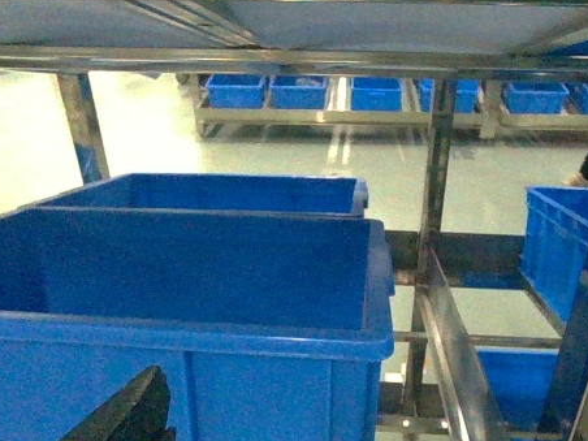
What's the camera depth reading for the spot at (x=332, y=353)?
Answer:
The camera is 33.5 centimetres from the spot at (x=332, y=353).
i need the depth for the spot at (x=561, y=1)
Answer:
Looks like 17.8 centimetres.
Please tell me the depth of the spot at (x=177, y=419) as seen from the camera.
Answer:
Roughly 38.2 centimetres from the viewpoint.
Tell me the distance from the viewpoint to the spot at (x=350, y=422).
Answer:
I'd estimate 36.5 centimetres.
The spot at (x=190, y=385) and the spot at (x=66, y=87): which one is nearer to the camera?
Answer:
It looks like the spot at (x=190, y=385) is nearer.
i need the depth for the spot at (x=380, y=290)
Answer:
Around 42.0 centimetres.
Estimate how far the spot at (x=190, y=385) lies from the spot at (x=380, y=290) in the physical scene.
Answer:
It comes to 16.3 centimetres.
